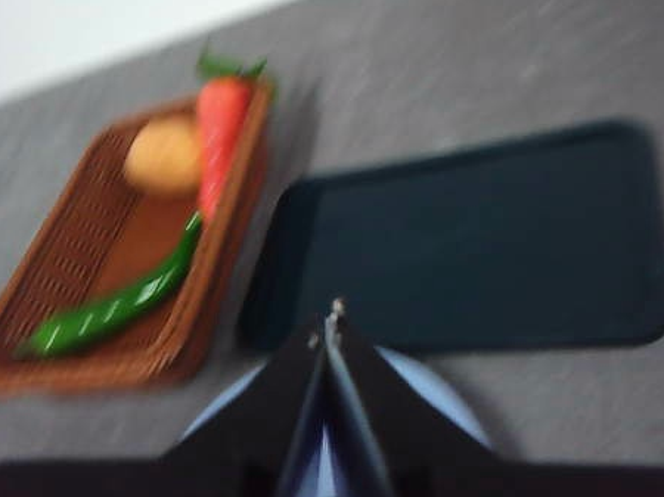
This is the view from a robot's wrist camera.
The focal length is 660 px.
1. Relative to the hand, does the dark tray at 477,236 fall on the left or right?
Right, no doubt.
2. how far till the fingertips are even with the dark tray at 477,236
No need to be exact.
Around 0.27 meters forward.
